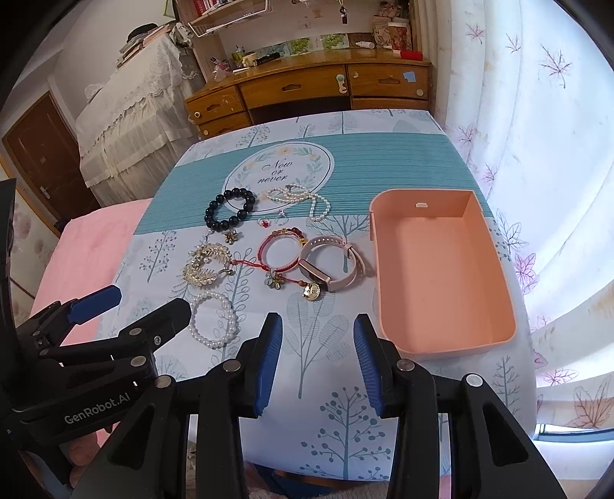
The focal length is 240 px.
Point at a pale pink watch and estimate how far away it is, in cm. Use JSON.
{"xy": [310, 271], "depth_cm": 24.1}
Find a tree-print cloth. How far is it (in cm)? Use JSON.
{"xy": [318, 425], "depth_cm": 18.0}
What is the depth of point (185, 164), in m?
0.510
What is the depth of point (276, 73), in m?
0.767
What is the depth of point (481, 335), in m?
0.189
